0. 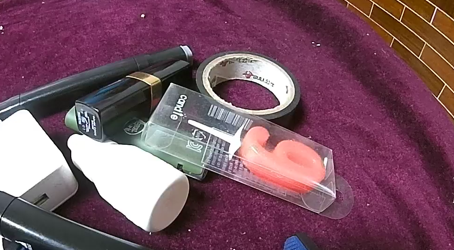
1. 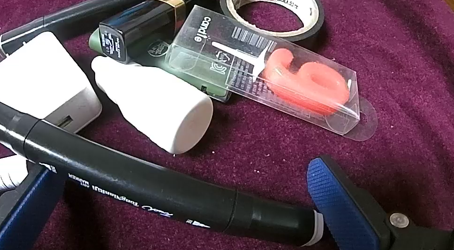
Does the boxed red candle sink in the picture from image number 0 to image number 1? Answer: No
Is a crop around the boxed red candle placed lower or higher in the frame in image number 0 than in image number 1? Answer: Lower
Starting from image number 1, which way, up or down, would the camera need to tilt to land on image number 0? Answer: Up
